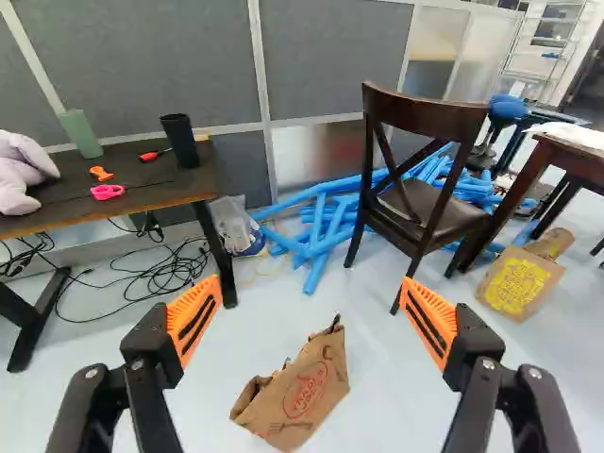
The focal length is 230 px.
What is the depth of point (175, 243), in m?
1.470
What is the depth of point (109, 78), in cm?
94.7
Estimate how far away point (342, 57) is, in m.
1.169
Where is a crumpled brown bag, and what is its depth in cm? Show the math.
Pixel: (302, 389)
Edge pixels: (250, 432), (346, 359)
Apparent size = sqrt((346 - 250)^2 + (432 - 359)^2) = 121 px
Physical size ≈ 35.0 cm
Distance from the camera = focal length * physical size / apparent size = 230 * 35.0 / 121 = 66.5 cm
